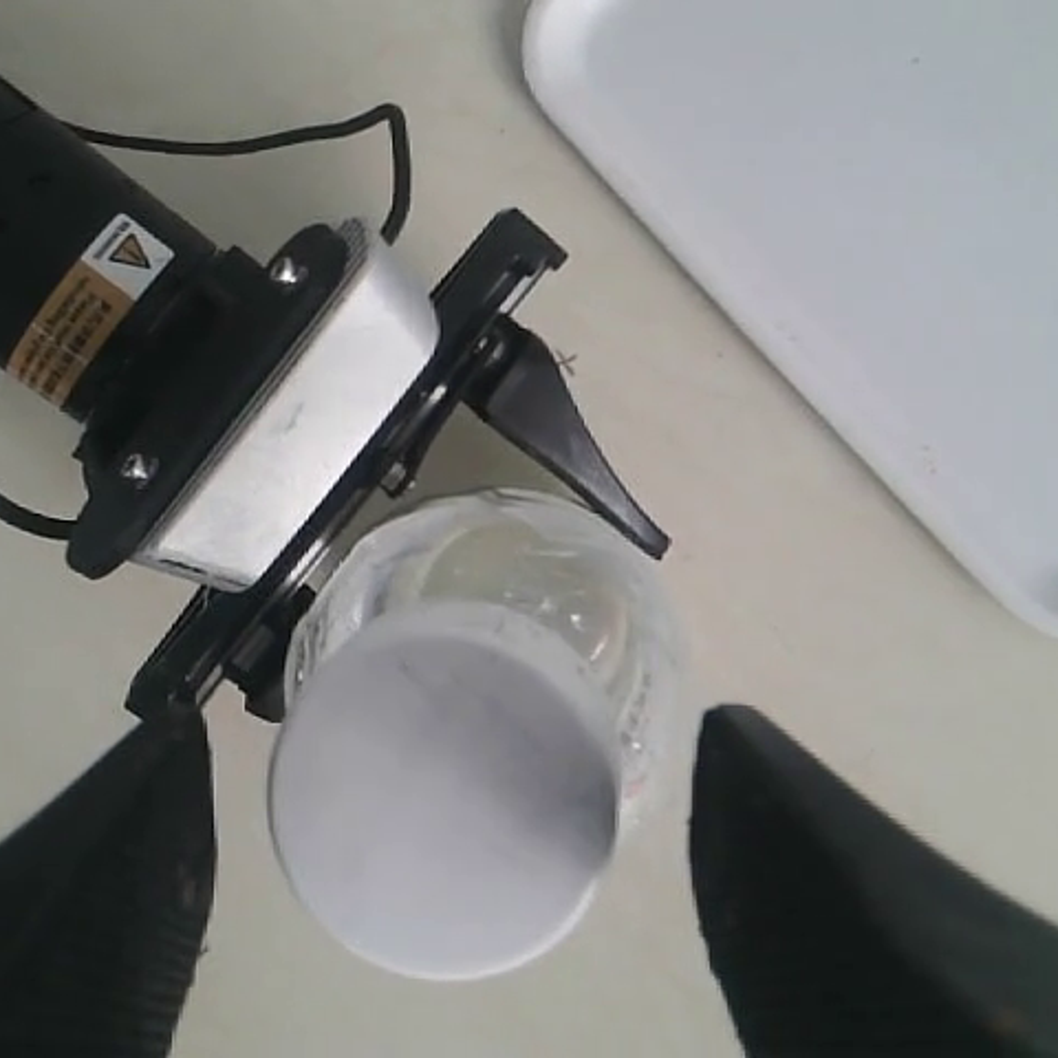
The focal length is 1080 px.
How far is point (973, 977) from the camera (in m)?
0.069
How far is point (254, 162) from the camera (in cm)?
37.5
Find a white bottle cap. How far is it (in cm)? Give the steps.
Pixel: (444, 799)
Opposite edges: (444, 605), (444, 979)
Apparent span = 979 − 605 = 374 px
Actual span ≈ 3.9 cm
Depth = focal length × actual span ÷ apparent span = 1080 × 3.9 ÷ 374 = 11.3 cm
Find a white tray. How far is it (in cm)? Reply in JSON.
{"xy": [904, 188], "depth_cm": 32.9}
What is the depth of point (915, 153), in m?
0.329
